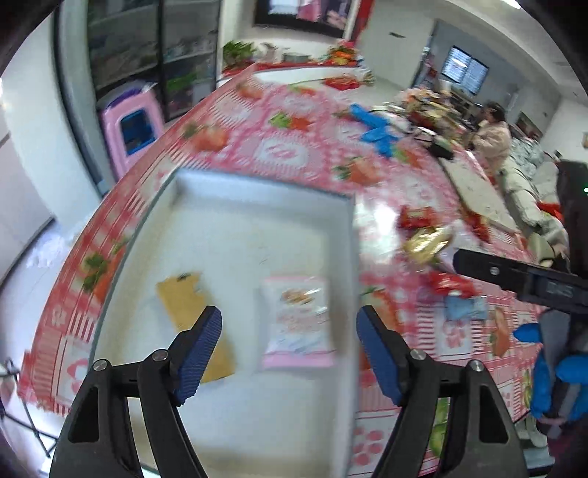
[request] Is the distance from the camera to the pink-white cranberry snack packet at pixel (298, 316) smaller than the distance from the camera to the spot at (304, 66)?
A) Yes
B) No
[reply] A
[request] Is the distance from the camera to the grey tray at pixel (257, 191) smaller than the distance from the camera to the pink stool at pixel (131, 125)?
A) Yes
B) No
[reply] A
[request] Is the distance from the camera to the gold snack bar at pixel (184, 298) smaller than the distance from the camera to the blue packet at pixel (465, 307)?
A) Yes
B) No
[reply] A
[request] Is the distance from the camera to the gold packet at pixel (426, 241) smaller than the distance from the camera to the spot at (384, 127)?
A) No
B) Yes
[reply] B
